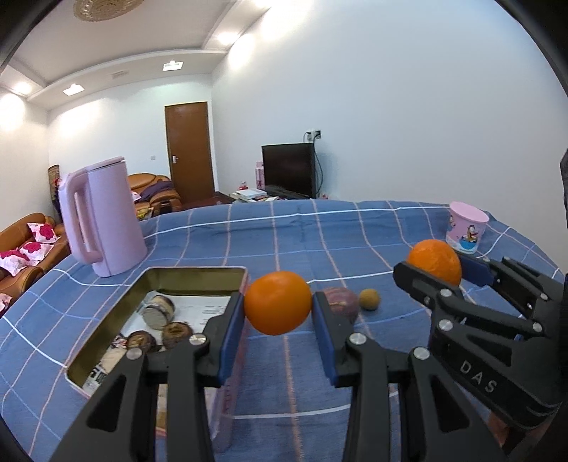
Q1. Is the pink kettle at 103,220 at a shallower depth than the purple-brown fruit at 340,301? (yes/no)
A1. No.

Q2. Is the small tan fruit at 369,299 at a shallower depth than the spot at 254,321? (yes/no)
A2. No.

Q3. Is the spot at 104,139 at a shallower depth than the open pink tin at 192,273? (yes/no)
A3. No.

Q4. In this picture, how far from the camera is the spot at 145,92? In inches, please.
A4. Approximately 109.6 inches.

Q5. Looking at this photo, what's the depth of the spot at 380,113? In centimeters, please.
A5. Approximately 105.8 centimeters.

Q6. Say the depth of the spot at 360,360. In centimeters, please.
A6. Approximately 6.4 centimeters.

